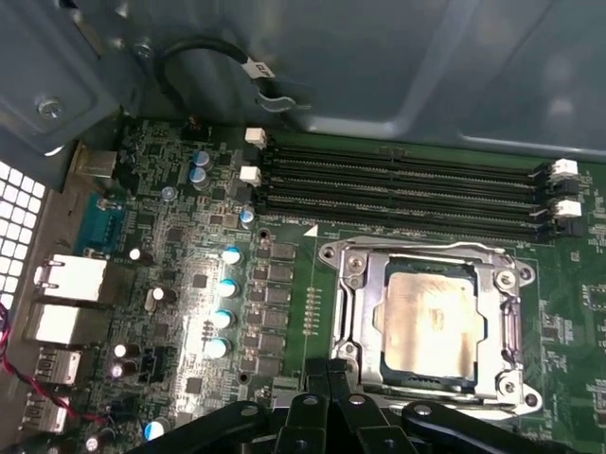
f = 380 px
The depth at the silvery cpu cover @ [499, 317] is 167 millimeters.
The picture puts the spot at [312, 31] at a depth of 136 millimeters.
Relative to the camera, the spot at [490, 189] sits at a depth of 186 millimeters.
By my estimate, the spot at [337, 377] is 137 millimeters from the camera.
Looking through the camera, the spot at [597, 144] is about 181 millimeters away.
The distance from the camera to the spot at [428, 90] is 159 millimeters.
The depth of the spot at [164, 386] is 164 millimeters.
